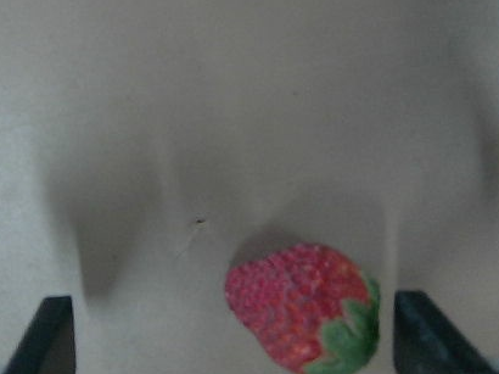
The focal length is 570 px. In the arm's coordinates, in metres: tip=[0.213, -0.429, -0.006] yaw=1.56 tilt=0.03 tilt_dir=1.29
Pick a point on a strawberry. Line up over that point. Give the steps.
Strawberry: pixel (306, 302)
Going straight down, the gripper lands at: (230, 310)
Offset right in the image ≈ 0.016 m
Offset up in the image ≈ 0.013 m
Image right, in the arm's axes = (cos(yaw), sin(yaw)) = (cos(1.56), sin(1.56)) = (0.011, 1.000)
Image up, in the arm's axes = (-sin(yaw), cos(yaw)) = (-1.000, 0.011)
Move = offset right × image right + offset up × image up = 0.016 × (0.011, 1.000) + 0.013 × (-1.000, 0.011) = (-0.013, 0.016) m
Target = tip + move = (0.213, -0.429) + (-0.013, 0.016) = (0.200, -0.413) m
Distance to move = √((-0.013)² + 0.016²) = 0.021 m
Lined up to begin with (within 0.02 m)? 0.021 ≥ 0.02, so no
